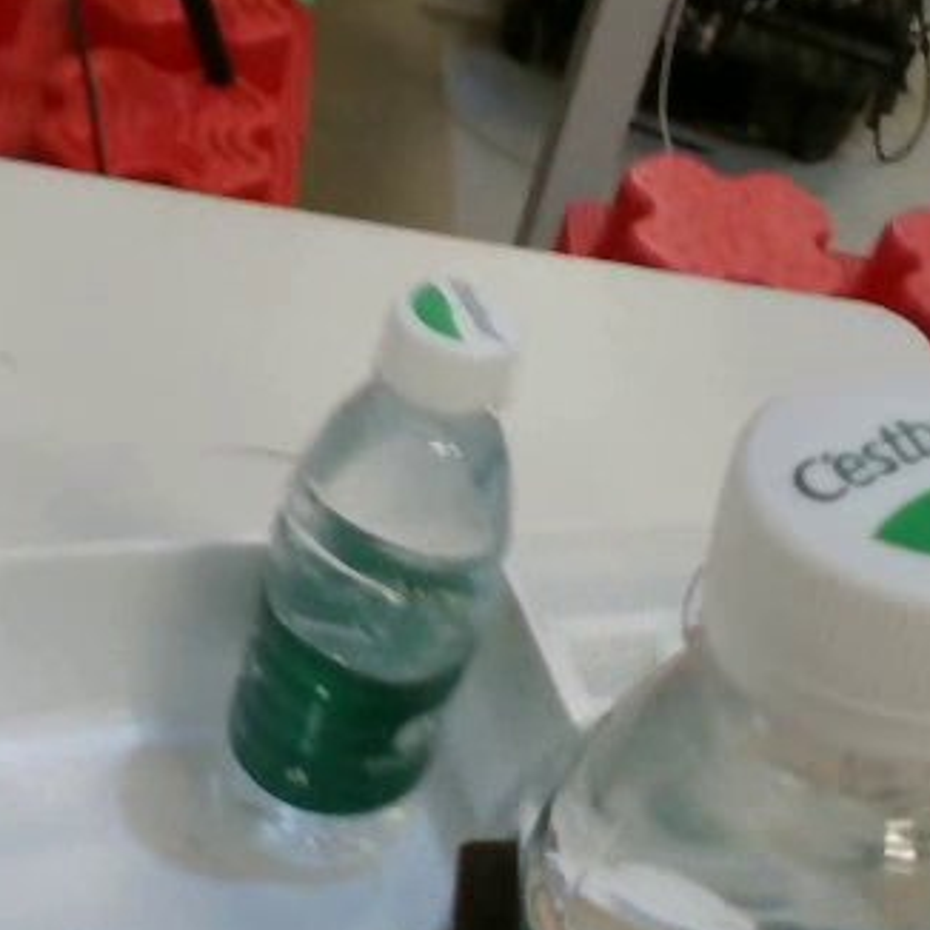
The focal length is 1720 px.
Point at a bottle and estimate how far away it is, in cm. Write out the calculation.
Pixel: (392, 523)
Opposite edges: (275, 529), (486, 616)
Span in pixels = sqrt((486 - 275)^2 + (616 - 529)^2) = 228 px
Actual span: about 5.7 cm
Depth = focal length * actual span / span in pixels = 1720 * 5.7 / 228 = 43.0 cm
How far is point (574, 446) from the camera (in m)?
0.673
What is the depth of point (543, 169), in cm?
135.3
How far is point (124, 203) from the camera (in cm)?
71.7
